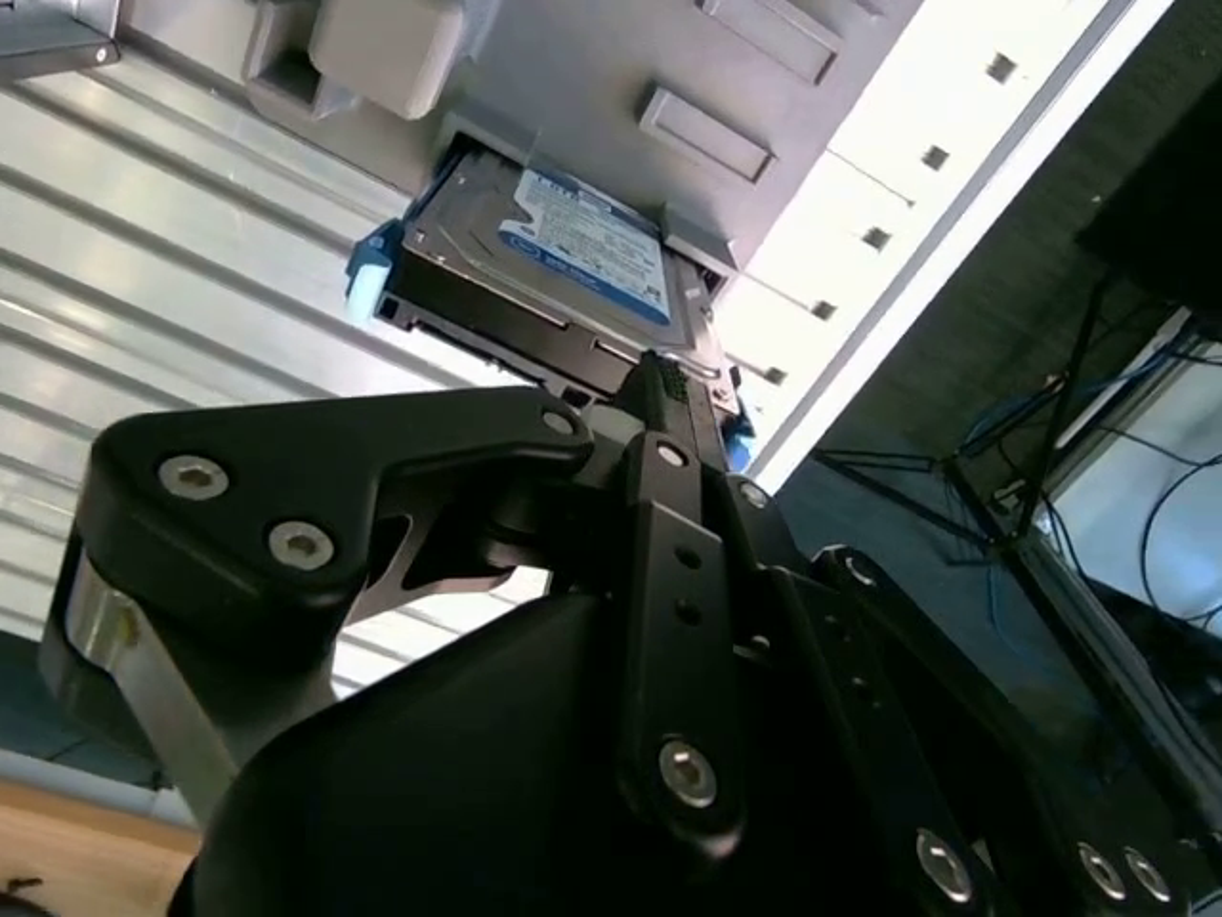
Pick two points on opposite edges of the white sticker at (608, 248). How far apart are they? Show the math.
Real size ~ 5.7 cm
Edges: (514, 199), (663, 277)
Apparent size = sqrt((663 - 514)**2 + (277 - 199)**2) = 168 px
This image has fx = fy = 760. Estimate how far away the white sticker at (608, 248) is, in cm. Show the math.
Depth = focal length * real size / apparent size = 760 * 5.7 / 168 = 25.8 cm
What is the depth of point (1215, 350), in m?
1.097
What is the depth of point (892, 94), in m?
0.307
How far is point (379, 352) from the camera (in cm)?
36.9
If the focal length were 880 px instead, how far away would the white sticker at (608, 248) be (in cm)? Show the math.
Depth = focal length * real size / apparent size = 880 * 5.7 / 168 = 29.9 cm
